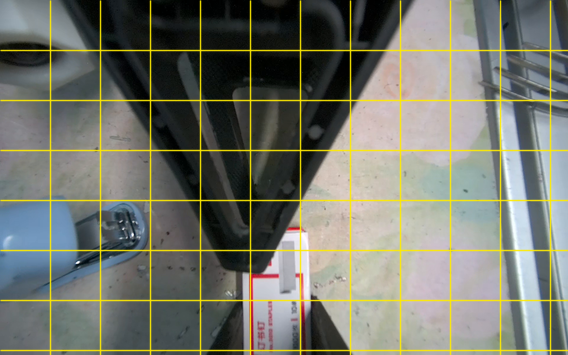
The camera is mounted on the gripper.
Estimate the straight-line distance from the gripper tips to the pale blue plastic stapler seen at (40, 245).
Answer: roughly 8.9 cm
